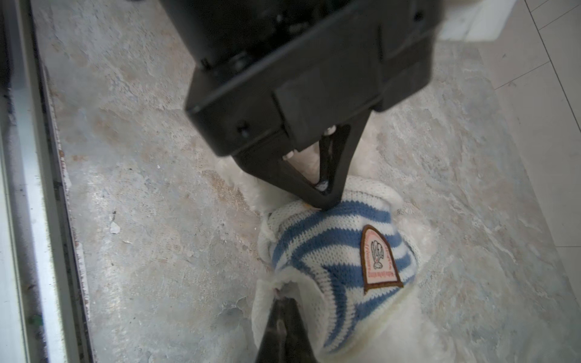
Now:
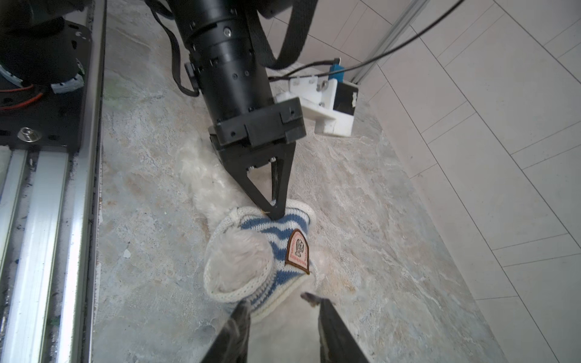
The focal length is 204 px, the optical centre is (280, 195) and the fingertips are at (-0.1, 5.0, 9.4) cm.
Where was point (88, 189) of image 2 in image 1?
[39, 138]
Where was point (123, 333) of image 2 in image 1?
[129, 326]
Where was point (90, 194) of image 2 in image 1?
[44, 146]
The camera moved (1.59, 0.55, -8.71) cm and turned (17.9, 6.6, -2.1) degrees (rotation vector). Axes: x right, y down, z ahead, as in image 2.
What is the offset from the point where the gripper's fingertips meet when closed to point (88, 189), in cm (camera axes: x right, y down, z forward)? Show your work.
Match in image 1: (39, 138)
Lens distortion: small
Without the rotation = (39, 138) rotated by (-17.9, -6.6, 2.1) degrees = (-10, 189)
Disparity in x = -10 − 88 = -98 px
Pixels from centre = -10 − 280 = -290 px
Depth = (focal length × move right − pixels from centre × move ahead) ÷ disparity = (204 × 1.59 − (-290) × (-8.71)) ÷ (-98) = (324.36 − 2525.9) ÷ (-98) = -2201.54 ÷ (-98) = 22.5 cm
Right of the camera = (x − centre x) × depth ÷ focal length = (88 − 280) × 22.5 ÷ 204 = -21.2 cm
Down from the camera = (y − centre y) × depth ÷ focal length = (189 − 195) × 22.5 ÷ 204 = -0.7 cm
From the fingertips = (right, down, depth) − fingertips = (-21.2, -0.7, 22.5) − (-0.1, 5.0, 9.4) = (-21.1, -5.7, 13.1) cm
Between the fingers? no
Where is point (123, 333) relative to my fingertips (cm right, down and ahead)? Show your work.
Match in image 1: (129, 326)
Lens distortion: small
Without the rotation = (129, 326) rotated by (-17.9, -6.6, 2.1) degrees = (16, 463)
Disparity in y = 463 − 333 = 130 px
Pixels from centre = 463 − 195 = 268 px
Depth = (focal length × move down − pixels from centre × move ahead) ÷ disparity = (204 × 0.55 − 268 × (-8.71)) ÷ 130 = (112.2 − (-2334.28)) ÷ 130 = 2446.48 ÷ 130 = 18.8 cm
Right of the camera ≈ -14.4 cm
Down from the camera ≈ 11.9 cm
From the fingertips = (right, down, depth) − fingertips = (-14.4, 11.9, 18.8) − (-0.1, 5.0, 9.4) = (-14.3, 6.9, 9.4) cm
Between the fingers? no
